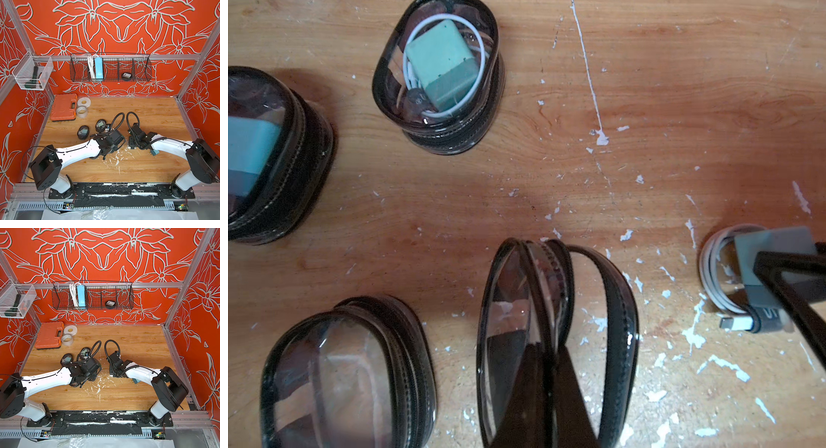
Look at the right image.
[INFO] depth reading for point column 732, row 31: 21 centimeters
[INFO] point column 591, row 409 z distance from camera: 17 centimeters
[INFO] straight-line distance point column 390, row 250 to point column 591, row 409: 18 centimeters
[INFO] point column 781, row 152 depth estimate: 19 centimeters
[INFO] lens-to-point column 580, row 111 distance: 20 centimeters
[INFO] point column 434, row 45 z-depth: 18 centimeters
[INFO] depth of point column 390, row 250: 19 centimeters
